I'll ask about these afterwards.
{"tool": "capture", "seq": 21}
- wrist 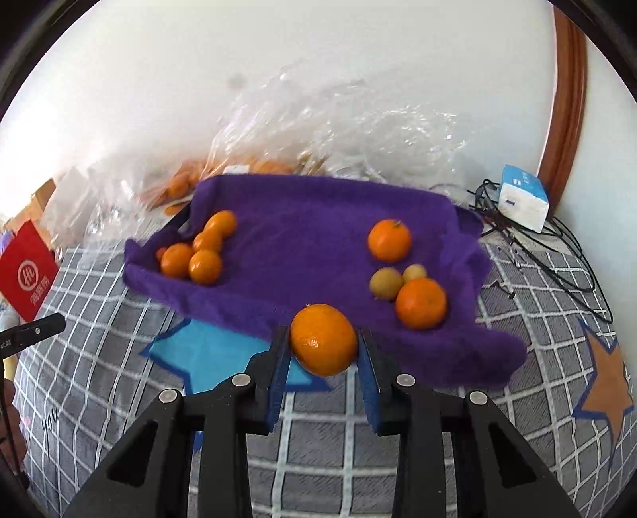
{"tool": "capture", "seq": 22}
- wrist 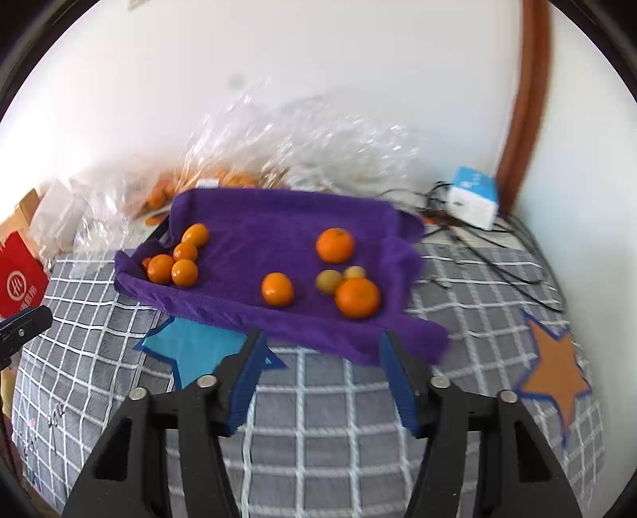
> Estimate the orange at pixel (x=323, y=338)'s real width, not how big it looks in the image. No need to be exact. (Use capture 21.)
0.03 meters
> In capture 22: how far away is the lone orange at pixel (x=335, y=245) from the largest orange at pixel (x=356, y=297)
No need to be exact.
0.07 meters
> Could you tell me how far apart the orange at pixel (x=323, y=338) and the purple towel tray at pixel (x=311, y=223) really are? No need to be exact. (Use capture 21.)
0.20 meters
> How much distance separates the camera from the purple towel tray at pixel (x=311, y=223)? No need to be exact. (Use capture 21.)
0.28 meters
